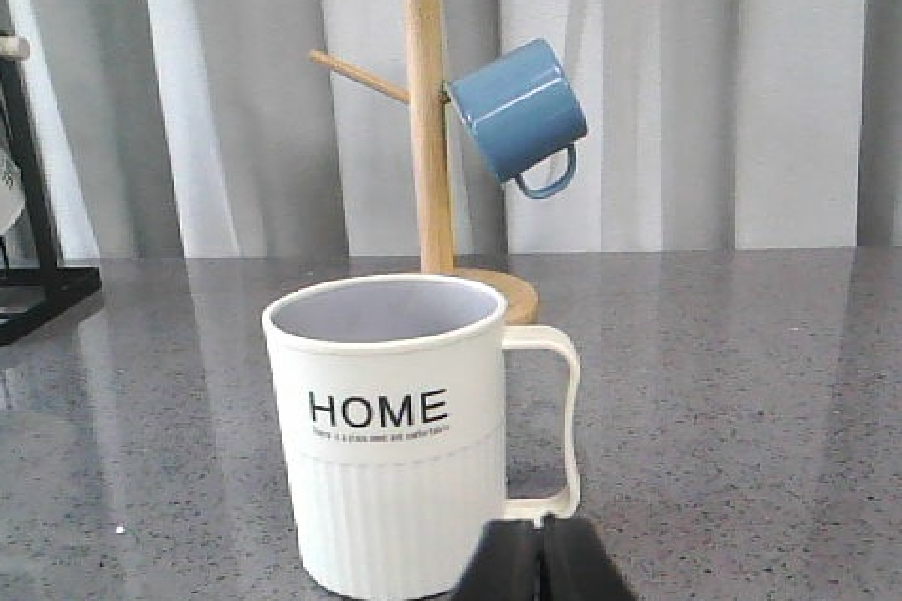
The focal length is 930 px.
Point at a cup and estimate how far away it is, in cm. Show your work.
Location: (516, 107)
Endpoints: (480, 149), (576, 101)
Size in the image = sqrt((576 - 480)**2 + (149 - 101)**2) = 107 px
Physical size ~ 6.5 cm
Distance from the camera = focal length * physical size / size in the image = 930 * 6.5 / 107 = 56.5 cm
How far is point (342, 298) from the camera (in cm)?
35.0
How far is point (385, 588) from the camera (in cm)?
31.6
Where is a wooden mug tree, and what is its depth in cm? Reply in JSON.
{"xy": [423, 97], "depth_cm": 56.5}
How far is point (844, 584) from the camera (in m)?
0.326
